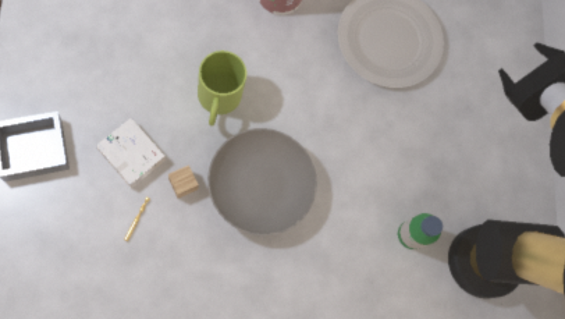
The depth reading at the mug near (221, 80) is 114 cm.
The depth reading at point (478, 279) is 108 cm.
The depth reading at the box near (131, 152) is 106 cm.
